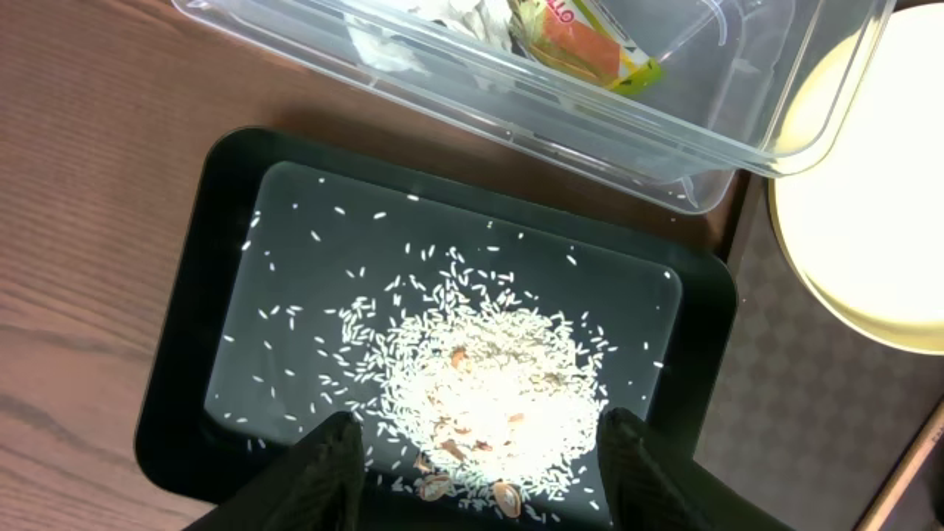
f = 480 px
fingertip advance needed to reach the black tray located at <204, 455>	0.121 metres
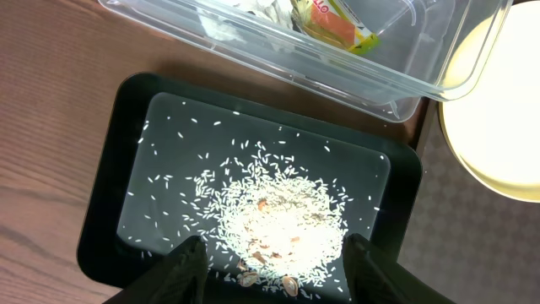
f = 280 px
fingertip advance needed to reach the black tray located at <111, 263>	0.117 metres
